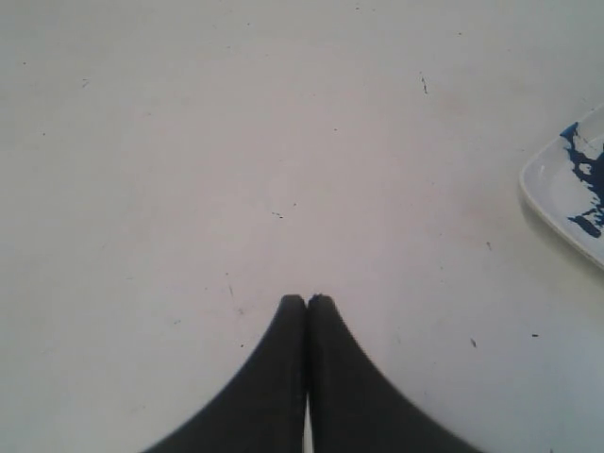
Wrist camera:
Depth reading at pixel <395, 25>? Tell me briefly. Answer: That's 384 mm.
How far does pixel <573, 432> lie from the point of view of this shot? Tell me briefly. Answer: Close to 194 mm.
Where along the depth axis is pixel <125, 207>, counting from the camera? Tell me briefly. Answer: The depth is 290 mm.
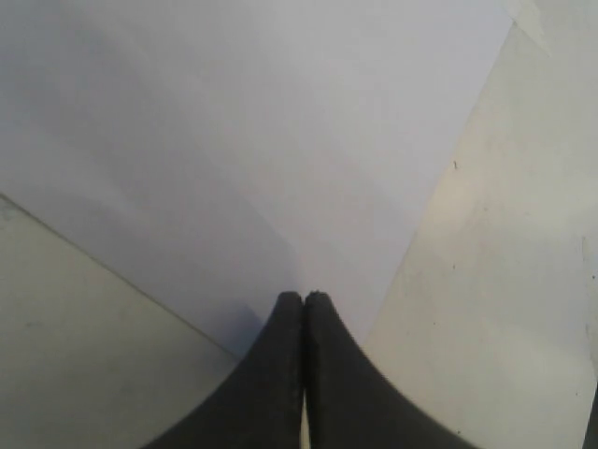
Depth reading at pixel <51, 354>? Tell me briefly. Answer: That's 97 mm.
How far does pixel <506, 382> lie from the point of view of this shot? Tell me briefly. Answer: Close to 190 mm.
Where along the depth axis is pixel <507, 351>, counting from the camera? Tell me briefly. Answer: The depth is 193 mm.
